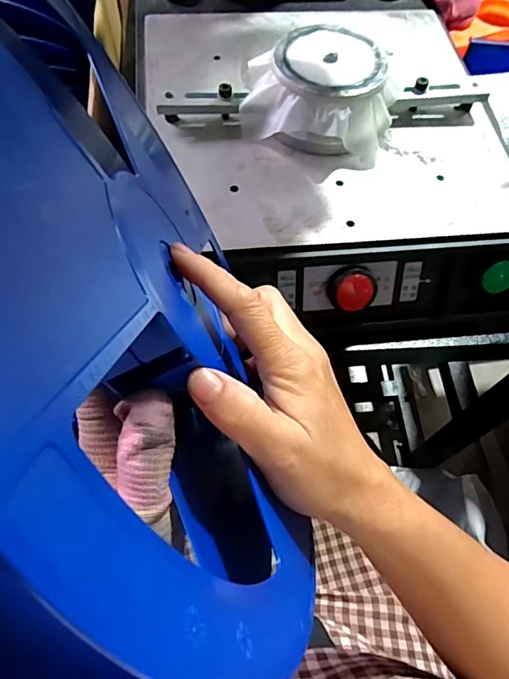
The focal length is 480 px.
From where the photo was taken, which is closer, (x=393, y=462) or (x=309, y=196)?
(x=309, y=196)

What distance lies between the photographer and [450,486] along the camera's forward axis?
2.734ft

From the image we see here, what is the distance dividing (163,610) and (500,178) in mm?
499

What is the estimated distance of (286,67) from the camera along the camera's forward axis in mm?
446

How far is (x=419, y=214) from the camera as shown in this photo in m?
0.442

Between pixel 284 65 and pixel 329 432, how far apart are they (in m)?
0.376

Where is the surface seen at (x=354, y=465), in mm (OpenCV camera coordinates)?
(48, 60, 226)

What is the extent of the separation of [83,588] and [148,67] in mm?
577

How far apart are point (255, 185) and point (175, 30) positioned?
25.8 centimetres

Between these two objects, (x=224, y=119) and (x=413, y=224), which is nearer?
(x=413, y=224)

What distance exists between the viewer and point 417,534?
23.9cm

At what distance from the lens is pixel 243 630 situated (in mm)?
137

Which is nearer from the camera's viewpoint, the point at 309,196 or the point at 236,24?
the point at 309,196

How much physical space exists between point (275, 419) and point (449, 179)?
0.371m

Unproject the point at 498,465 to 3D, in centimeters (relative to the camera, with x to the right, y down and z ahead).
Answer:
(50.1, 25.9, 97.5)

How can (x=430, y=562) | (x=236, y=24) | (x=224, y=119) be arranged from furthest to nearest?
(x=236, y=24) → (x=224, y=119) → (x=430, y=562)

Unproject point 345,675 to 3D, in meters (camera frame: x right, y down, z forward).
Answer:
(0.056, 0.205, 0.288)

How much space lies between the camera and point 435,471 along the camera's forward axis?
2.918 feet

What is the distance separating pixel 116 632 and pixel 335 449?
145mm

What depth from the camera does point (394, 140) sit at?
0.489m

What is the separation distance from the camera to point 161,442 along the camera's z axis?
0.199 m

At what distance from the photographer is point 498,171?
1.549ft

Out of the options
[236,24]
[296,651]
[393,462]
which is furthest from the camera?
[393,462]
